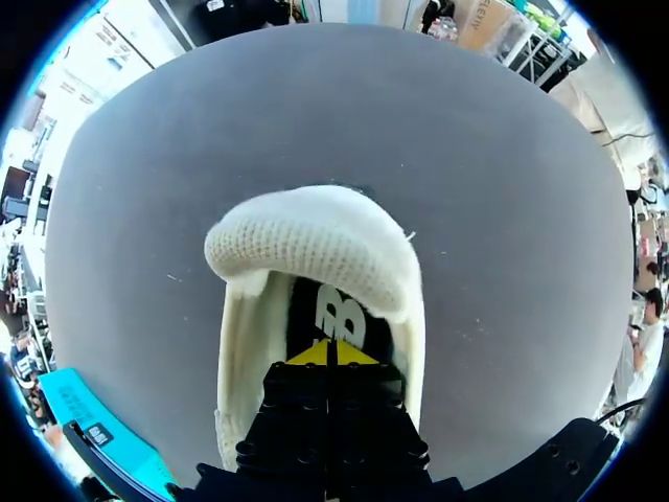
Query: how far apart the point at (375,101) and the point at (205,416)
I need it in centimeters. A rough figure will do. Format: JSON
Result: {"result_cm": 34}
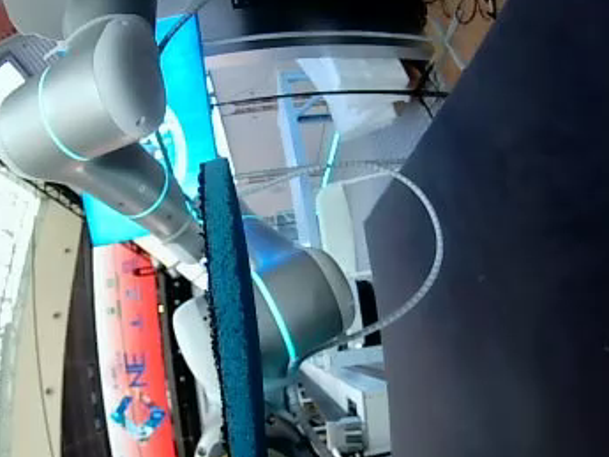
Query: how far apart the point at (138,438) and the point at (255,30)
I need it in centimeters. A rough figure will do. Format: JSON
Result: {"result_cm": 702}
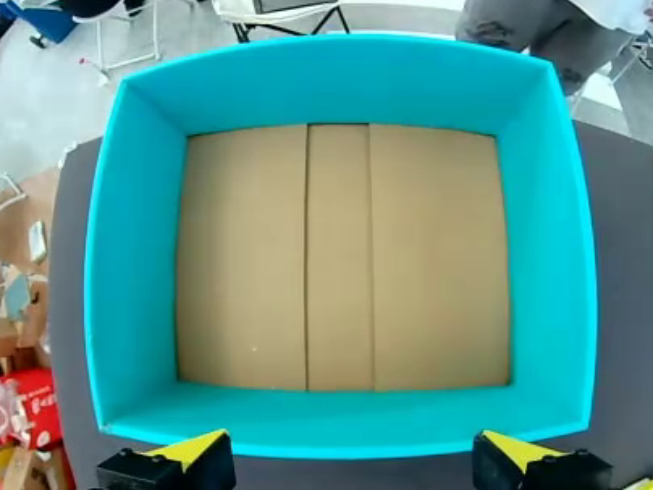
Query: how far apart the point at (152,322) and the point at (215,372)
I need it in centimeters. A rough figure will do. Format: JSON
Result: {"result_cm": 8}
